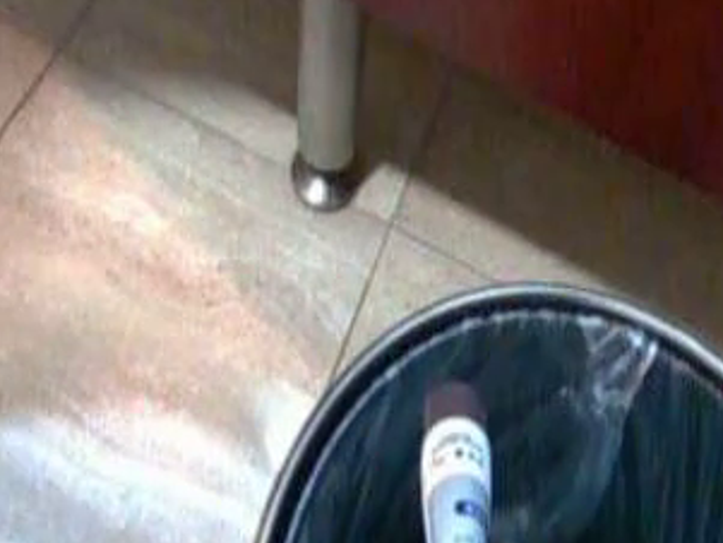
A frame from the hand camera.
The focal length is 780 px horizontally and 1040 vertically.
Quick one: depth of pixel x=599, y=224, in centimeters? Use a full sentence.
Pixel x=599, y=224 has a depth from the camera of 67.1 cm.
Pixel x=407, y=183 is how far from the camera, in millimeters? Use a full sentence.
Pixel x=407, y=183 appears at a camera distance of 669 mm.
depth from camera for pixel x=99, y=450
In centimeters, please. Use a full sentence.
The distance between the lens and pixel x=99, y=450 is 54.2 cm.
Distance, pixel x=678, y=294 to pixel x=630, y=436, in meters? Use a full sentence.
The estimated distance from pixel x=630, y=436 to pixel x=678, y=294 is 0.360 m.
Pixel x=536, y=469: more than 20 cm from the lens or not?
Yes.
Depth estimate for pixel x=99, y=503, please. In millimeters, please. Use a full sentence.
Seen from the camera, pixel x=99, y=503 lies at a depth of 525 mm.
